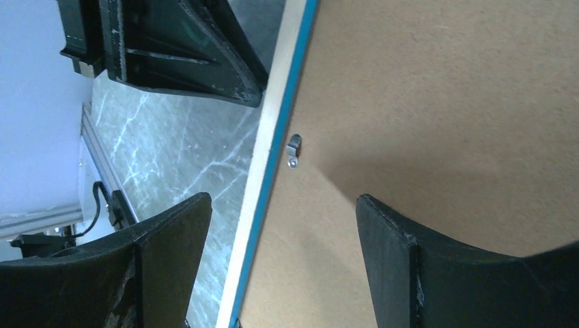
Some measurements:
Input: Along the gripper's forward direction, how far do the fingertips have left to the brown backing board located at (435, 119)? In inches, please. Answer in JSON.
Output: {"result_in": 0.7}
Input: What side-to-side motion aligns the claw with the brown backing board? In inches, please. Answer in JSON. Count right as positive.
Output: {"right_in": 2.7}
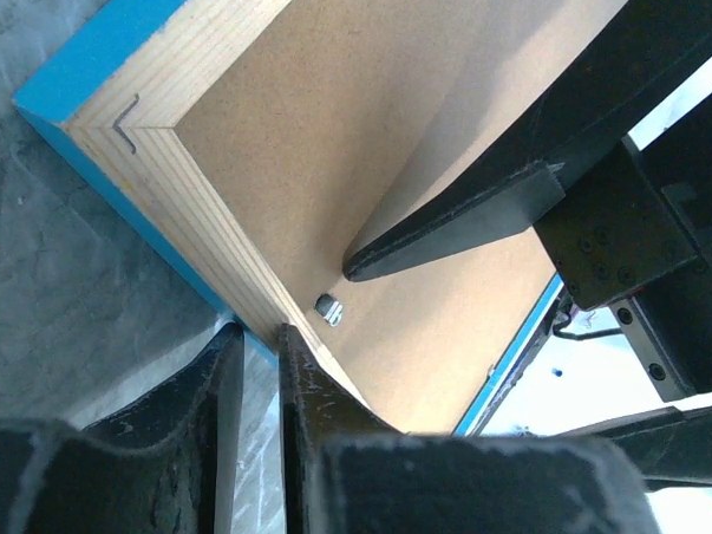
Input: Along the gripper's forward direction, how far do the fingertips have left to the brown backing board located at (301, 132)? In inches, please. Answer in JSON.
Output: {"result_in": 1.2}
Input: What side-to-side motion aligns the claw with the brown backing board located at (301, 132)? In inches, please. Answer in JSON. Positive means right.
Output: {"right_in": 0.4}
